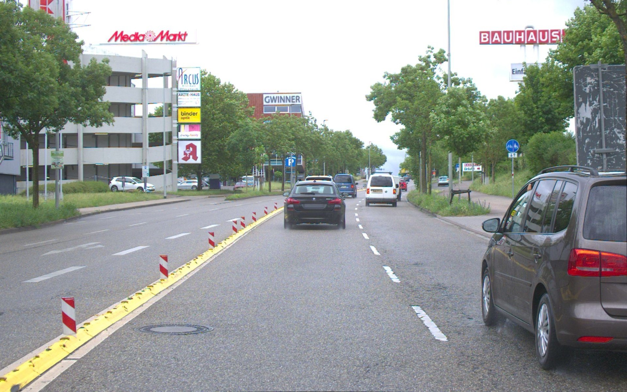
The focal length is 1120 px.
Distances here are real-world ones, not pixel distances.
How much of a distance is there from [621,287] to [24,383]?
13.9 feet

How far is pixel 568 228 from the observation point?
28.6 feet

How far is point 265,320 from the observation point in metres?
12.0

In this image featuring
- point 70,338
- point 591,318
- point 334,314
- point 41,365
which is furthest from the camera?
point 334,314

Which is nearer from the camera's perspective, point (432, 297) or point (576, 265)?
point (576, 265)

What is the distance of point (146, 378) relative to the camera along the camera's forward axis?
28.1 feet

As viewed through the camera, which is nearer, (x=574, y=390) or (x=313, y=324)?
(x=574, y=390)

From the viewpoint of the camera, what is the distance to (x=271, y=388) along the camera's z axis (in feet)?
26.9

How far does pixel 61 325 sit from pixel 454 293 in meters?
5.72

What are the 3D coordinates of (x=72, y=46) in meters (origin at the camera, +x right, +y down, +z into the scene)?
(-10.00, -6.06, 46.90)

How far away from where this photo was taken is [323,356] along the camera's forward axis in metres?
9.73

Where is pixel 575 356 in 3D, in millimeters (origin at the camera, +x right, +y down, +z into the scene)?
(1917, 1186, 8133)

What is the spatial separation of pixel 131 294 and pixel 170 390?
697 centimetres

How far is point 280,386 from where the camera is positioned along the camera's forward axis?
8288 mm

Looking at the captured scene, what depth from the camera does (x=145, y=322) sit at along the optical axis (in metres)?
11.9

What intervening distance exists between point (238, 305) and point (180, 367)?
4551 millimetres

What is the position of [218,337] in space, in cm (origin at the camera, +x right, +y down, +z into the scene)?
(-89, 138, 1073)

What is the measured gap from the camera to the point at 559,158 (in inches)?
2905

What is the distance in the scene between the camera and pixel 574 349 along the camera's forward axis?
26.4 feet

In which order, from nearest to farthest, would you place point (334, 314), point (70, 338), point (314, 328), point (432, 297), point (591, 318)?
point (591, 318)
point (70, 338)
point (314, 328)
point (334, 314)
point (432, 297)

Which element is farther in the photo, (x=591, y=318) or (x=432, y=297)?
(x=432, y=297)

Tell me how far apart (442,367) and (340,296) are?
5.52 metres

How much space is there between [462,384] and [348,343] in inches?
82.8
